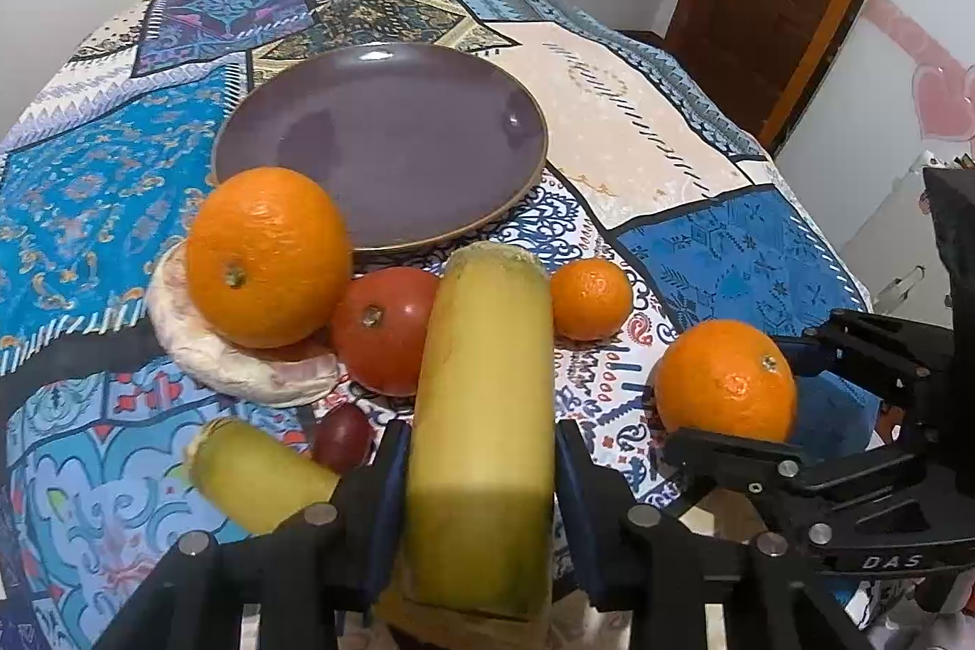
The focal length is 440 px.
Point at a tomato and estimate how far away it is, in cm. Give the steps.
Position in the image: (377, 326)
Opposite edges: (367, 387), (392, 267)
Size in the image = sqrt((392 - 367)**2 + (387 - 267)**2) = 123 px
Physical size ~ 4.2 cm
Distance = focal length * physical size / size in the image = 440 * 4.2 / 123 = 15.0 cm
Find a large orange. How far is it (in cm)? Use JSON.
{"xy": [267, 242], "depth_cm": 12.8}
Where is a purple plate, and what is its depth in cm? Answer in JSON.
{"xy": [421, 140], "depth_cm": 24.2}
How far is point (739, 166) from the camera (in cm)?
29.9
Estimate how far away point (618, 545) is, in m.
0.071
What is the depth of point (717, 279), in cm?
22.9
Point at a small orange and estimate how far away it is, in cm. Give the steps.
Position in the image: (591, 294)
Opposite edges: (588, 258), (595, 339)
Size in the image = sqrt((595 - 588)**2 + (339 - 258)**2) = 81 px
Physical size ~ 3.3 cm
Distance = focal length * physical size / size in the image = 440 * 3.3 / 81 = 17.9 cm
